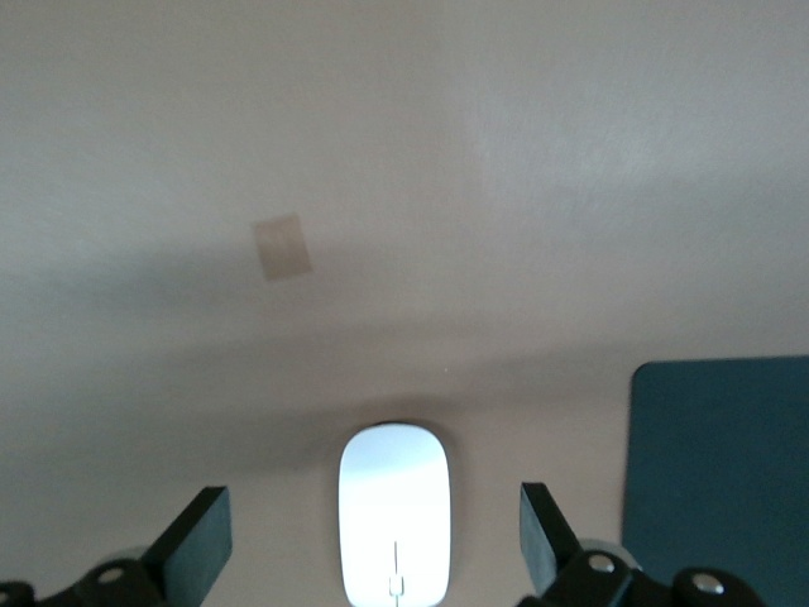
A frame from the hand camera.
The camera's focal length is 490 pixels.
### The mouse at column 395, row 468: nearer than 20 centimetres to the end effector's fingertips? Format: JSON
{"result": true}

